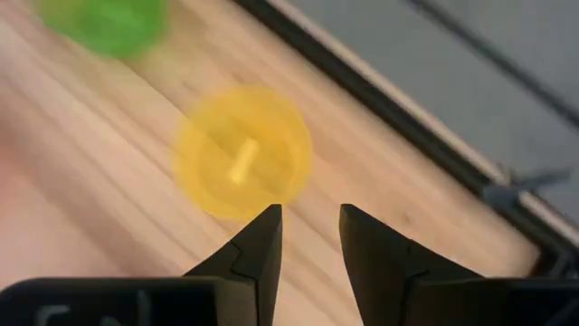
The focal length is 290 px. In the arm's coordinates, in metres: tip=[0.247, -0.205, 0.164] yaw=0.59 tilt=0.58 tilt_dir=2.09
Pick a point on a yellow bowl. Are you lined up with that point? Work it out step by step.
Yellow bowl: pixel (244, 141)
Going straight down, the gripper lands at: (291, 225)
Gap right in the image ≈ -0.047 m
Gap up in the image ≈ 0.082 m
Image right, in the arm's axes = (cos(yaw), sin(yaw)) = (cos(0.59), sin(0.59)) = (0.831, 0.556)
Image up, in the arm's axes = (-sin(yaw), cos(yaw)) = (-0.556, 0.831)
Move = gap right × image right + gap up × image up = -0.047 × (0.831, 0.556) + 0.082 × (-0.556, 0.831) = (-0.085, 0.042) m
Goal = tip + move = (0.247, -0.205) + (-0.085, 0.042) = (0.162, -0.163) m
Distance to move = √((-0.085)² + 0.042²) = 0.095 m
Lined up (within 0.02 m)? 0.095 ≥ 0.02, so no
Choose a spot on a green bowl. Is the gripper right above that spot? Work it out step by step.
Green bowl: pixel (115, 26)
Going straight down, the gripper lands at: (291, 225)
Gap right in the image ≈ -0.185 m
Gap up in the image ≈ 0.202 m
Image right, in the arm's axes = (cos(yaw), sin(yaw)) = (cos(0.59), sin(0.59)) = (0.831, 0.556)
Image up, in the arm's axes = (-sin(yaw), cos(yaw)) = (-0.556, 0.831)
Move = gap right × image right + gap up × image up = -0.185 × (0.831, 0.556) + 0.202 × (-0.556, 0.831) = (-0.266, 0.065) m
Goal = tip + move = (0.247, -0.205) + (-0.266, 0.065) = (-0.019, -0.140) m
Distance to move = √((-0.266)² + 0.065²) = 0.274 m
Lined up (within 0.02 m)? 0.274 ≥ 0.02, so no
